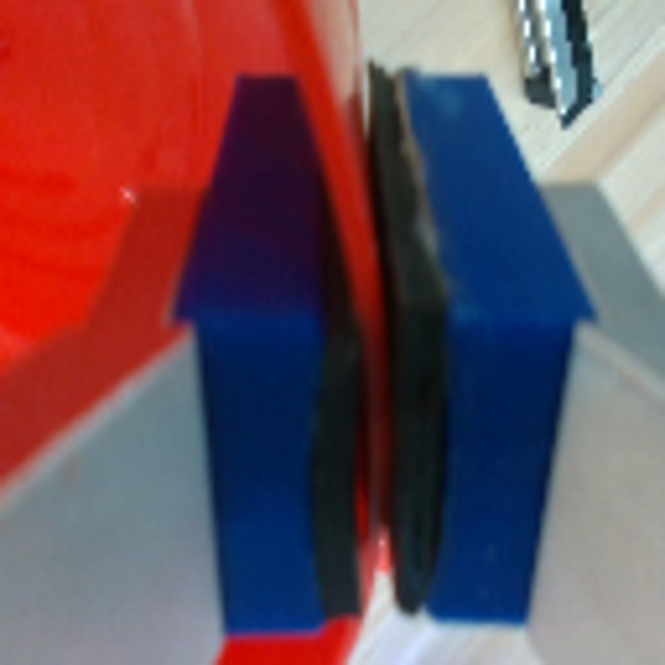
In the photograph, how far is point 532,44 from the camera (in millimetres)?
406

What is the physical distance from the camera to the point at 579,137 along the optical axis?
0.450 metres

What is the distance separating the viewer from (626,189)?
47.6cm

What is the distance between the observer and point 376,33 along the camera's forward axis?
1.257 ft

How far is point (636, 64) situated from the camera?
1.473 ft

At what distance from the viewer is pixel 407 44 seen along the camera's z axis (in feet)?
1.285

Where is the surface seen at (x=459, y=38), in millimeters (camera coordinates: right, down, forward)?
(79, -136, 402)

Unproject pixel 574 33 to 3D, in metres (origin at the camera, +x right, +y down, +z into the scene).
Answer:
(0.147, -0.136, 0.395)

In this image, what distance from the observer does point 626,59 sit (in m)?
0.445

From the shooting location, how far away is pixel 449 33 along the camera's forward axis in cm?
39.8

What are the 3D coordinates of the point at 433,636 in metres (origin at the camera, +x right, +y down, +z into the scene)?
(0.080, 0.183, 0.515)

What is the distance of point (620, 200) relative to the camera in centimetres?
47.7
